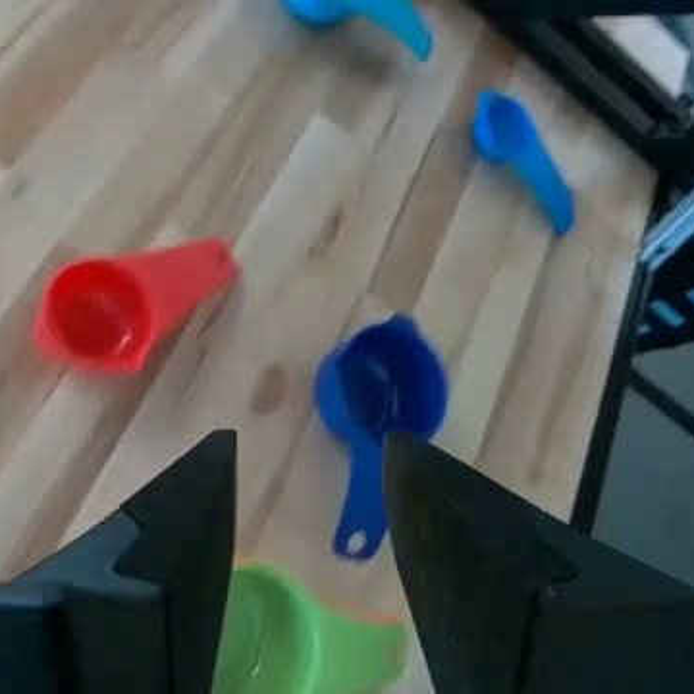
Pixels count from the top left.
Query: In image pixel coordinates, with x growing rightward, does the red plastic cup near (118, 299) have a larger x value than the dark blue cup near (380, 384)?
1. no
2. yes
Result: 1. no
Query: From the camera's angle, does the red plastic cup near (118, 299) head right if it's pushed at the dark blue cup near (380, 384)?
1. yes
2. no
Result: 1. yes
